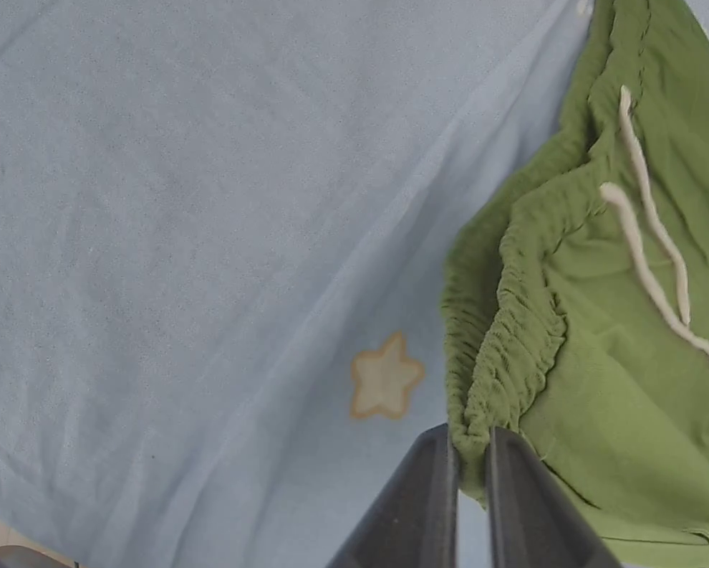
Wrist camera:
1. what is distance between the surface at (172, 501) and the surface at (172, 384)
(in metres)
0.049 meters.
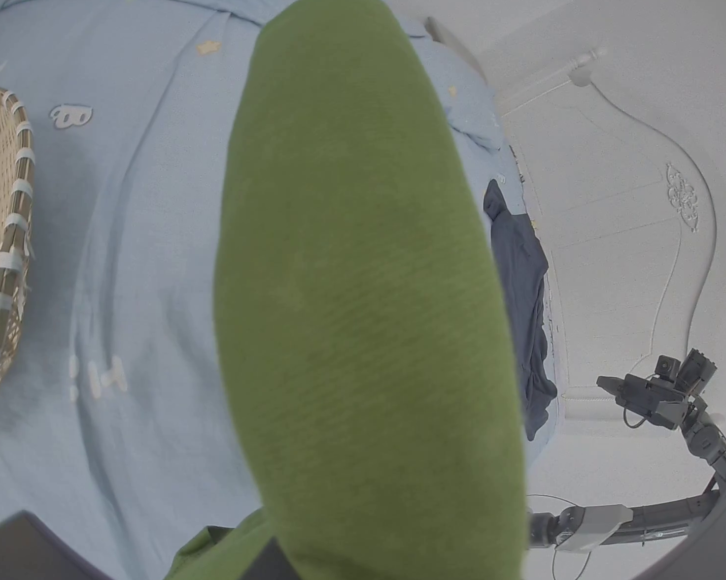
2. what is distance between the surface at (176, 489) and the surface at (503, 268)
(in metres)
0.666 meters.
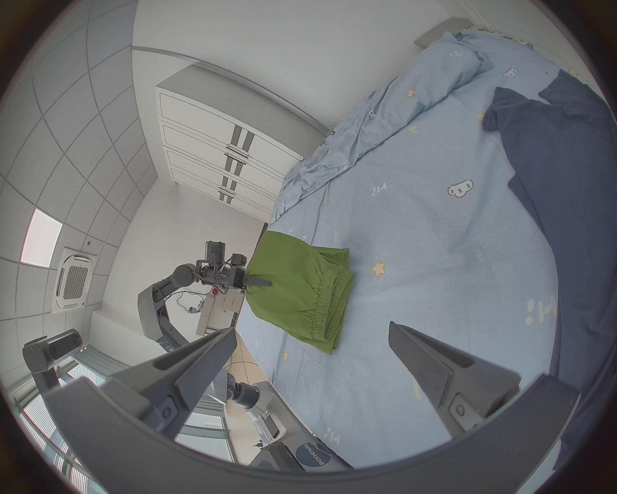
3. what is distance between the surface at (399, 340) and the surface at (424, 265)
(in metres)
0.250 meters.
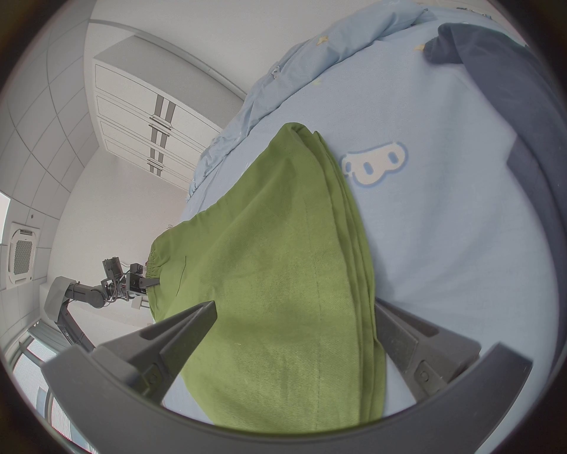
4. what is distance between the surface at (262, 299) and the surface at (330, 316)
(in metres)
0.051 meters.
